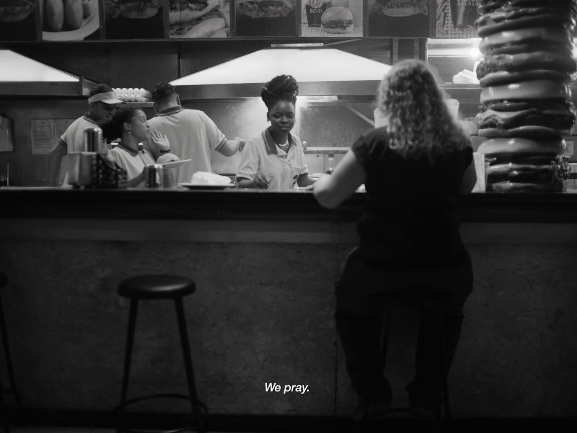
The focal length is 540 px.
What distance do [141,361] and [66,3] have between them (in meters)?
4.07

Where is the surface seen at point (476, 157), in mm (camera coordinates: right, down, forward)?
(900, -284, 2586)

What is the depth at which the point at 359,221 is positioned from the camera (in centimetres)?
209

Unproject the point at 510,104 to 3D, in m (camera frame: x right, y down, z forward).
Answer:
(1.01, -0.51, 2.45)

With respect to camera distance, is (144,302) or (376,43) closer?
(144,302)

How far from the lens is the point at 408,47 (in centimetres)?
530

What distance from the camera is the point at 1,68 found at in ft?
16.1

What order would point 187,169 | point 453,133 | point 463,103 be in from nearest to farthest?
point 453,133
point 187,169
point 463,103

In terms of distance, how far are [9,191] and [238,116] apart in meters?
3.25

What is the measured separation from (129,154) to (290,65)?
1805mm

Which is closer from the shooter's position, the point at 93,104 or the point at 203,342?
the point at 203,342

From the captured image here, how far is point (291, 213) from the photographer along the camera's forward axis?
7.95 feet

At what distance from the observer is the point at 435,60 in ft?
18.1

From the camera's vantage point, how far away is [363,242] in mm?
2075

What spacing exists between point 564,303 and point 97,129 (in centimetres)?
244

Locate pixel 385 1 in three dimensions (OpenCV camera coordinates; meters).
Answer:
(0.89, -1.99, 4.97)

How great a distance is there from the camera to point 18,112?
18.3 feet

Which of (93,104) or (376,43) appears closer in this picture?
(93,104)

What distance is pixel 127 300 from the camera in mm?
2534

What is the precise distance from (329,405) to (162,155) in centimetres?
200

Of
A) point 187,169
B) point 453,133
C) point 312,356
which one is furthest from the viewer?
point 187,169

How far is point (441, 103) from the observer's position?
6.57ft

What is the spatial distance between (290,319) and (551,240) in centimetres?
124
